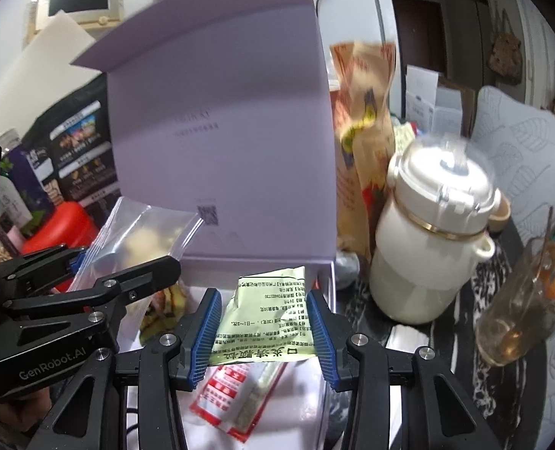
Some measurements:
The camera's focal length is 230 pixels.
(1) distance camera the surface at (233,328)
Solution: It's roughly 9.5 cm from the lens.
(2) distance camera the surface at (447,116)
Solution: It's roughly 40.5 cm from the lens.
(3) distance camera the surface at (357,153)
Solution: It's roughly 15.6 cm from the lens.
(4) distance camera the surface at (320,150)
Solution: It's roughly 16.7 cm from the lens.
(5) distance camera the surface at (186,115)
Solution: It's roughly 17.4 cm from the lens.
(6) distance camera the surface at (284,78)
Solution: It's roughly 15.1 cm from the lens.
